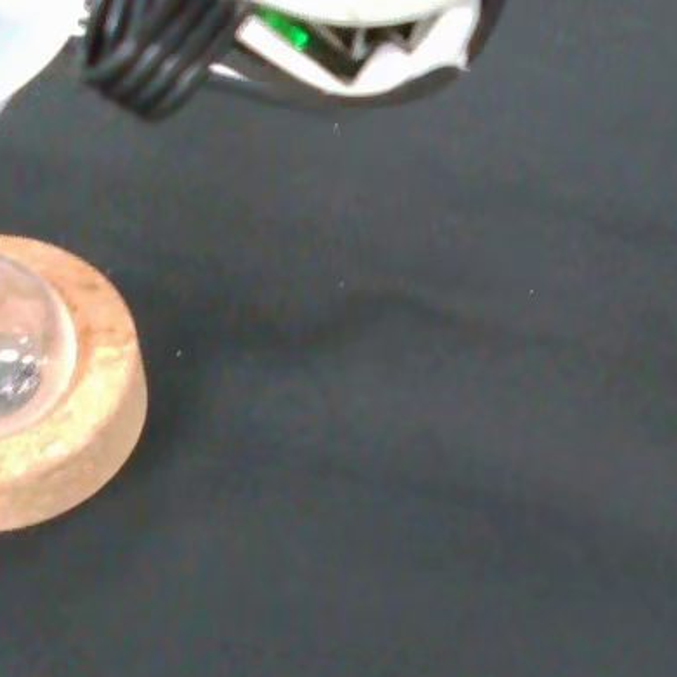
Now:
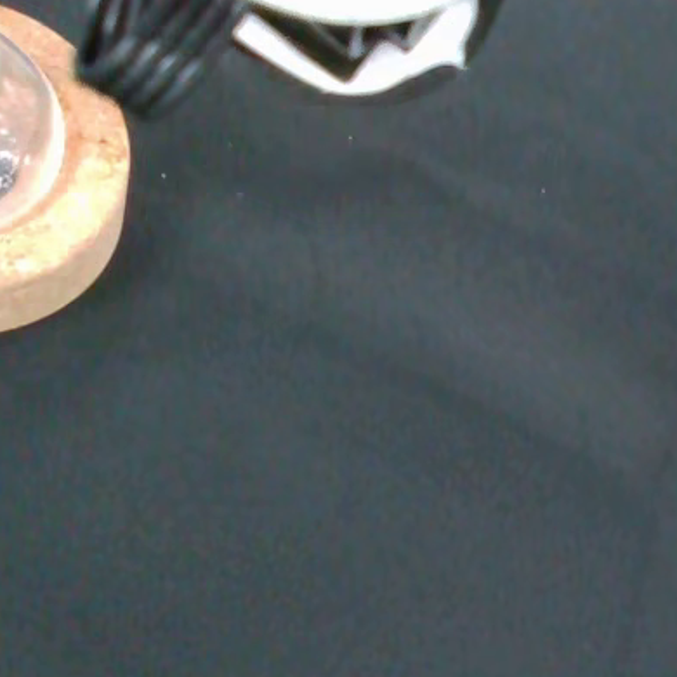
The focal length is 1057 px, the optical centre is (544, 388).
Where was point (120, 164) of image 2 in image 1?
[128, 345]
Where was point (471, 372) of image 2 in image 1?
[490, 469]
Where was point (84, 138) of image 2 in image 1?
[93, 330]
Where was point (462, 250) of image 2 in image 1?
[462, 360]
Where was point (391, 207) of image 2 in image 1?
[389, 336]
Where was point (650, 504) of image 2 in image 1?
out of view
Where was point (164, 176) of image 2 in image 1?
[177, 353]
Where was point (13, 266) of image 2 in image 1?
[44, 453]
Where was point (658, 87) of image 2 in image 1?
[623, 177]
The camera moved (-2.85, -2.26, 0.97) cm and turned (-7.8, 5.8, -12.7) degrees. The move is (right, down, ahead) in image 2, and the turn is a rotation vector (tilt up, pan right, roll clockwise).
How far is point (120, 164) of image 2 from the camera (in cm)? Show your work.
In image 1: (128, 345)
Lens distortion: small
Corrected for the turn = (128, 345) rotated by (7.8, -5.8, 12.7) degrees = (27, 85)
Disparity in x = 27 − 120 = -93 px
Pixels from centre = 27 − 544 = -517 px
Depth = (focal length × move right − pixels from centre × move ahead) ÷ disparity = (1057 × (-2.85) − (-517) × 0.97) ÷ (-93) = (-3012.45 − (-501.49)) ÷ (-93) = -2510.96 ÷ (-93) = 27.0 cm
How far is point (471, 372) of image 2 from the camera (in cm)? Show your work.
In image 1: (490, 469)
Lens distortion: small
Corrected for the turn = (490, 469) rotated by (7.8, -5.8, 12.7) degrees = (382, 300)
Disparity in x = 382 − 471 = -89 px
Pixels from centre = 382 − 544 = -162 px
Depth = (focal length × move right − pixels from centre × move ahead) ÷ disparity = (1057 × (-2.85) − (-162) × 0.97) ÷ (-89) = (-3012.45 − (-157.14)) ÷ (-89) = -2855.31 ÷ (-89) = 32.1 cm
